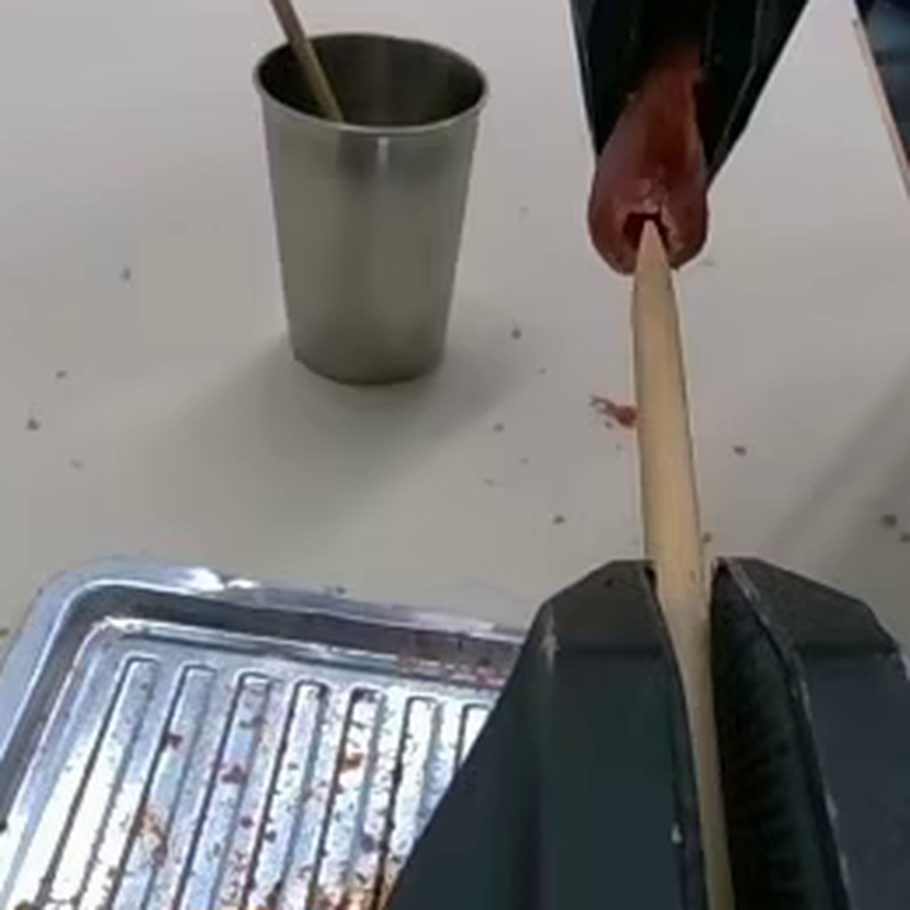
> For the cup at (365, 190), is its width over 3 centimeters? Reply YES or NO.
YES
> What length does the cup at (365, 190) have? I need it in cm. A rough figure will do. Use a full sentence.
Measured along its longest side, the cup at (365, 190) is about 10 centimeters.
